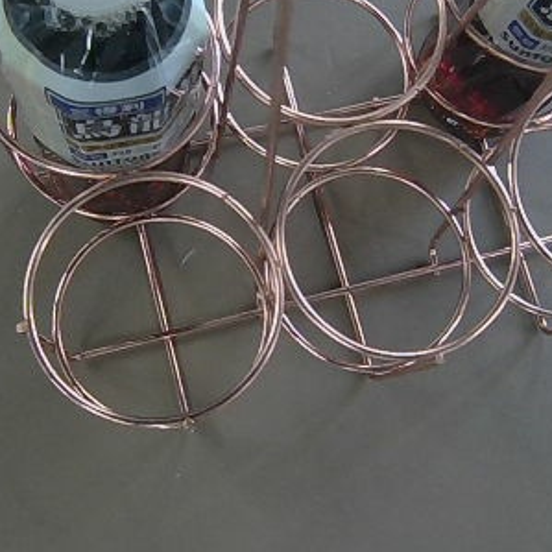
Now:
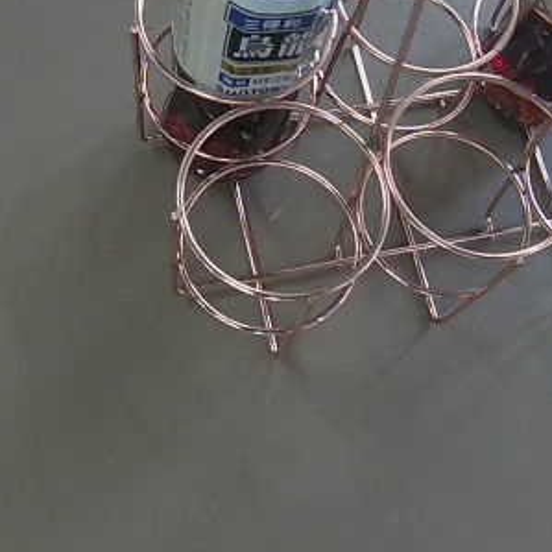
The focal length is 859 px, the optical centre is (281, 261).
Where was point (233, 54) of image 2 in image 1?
[74, 135]
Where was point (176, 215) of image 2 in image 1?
[26, 324]
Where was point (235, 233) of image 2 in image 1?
[143, 281]
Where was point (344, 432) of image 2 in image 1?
[267, 509]
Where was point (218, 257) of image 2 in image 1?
[122, 312]
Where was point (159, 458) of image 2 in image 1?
[59, 549]
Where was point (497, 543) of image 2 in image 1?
out of view
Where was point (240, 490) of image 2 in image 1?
out of view
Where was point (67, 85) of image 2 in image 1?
out of view
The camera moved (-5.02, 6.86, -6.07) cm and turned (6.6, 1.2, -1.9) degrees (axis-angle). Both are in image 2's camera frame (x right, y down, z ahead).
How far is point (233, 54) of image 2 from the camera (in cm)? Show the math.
Same point in image 1: (74, 135)
Lens distortion: small
Corrected for the turn = (74, 135) rotated by (-6.6, -1.2, 1.9) degrees = (60, 227)
Parallax in x = 60 − 233 = -173 px
Pixels from centre = 60 − 281 = -221 px
Depth = (focal length × move right − pixels from centre × move ahead) / parallax = (859 × (-5.02) − (-221) × (-6.07)) / (-173) = (-4312.18 − 1341.47) / (-173) = -5653.65 / (-173) = 32.7 cm
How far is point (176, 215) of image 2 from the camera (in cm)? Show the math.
Same point in image 1: (26, 324)
Lens distortion: small
Corrected for the turn = (26, 324) rotated by (-6.6, -1.2, 1.9) degrees = (-1, 416)
Parallax in y = 416 − 215 = 201 px
Pixels from centre = 416 − 261 = 155 px
Depth = (focal length × move down − pixels from centre × move ahead) / parallax = (859 × 6.86 − 155 × (-6.07)) / 201 = (5892.74 − (-940.85)) / 201 = 6833.59 / 201 = 34.0 cm
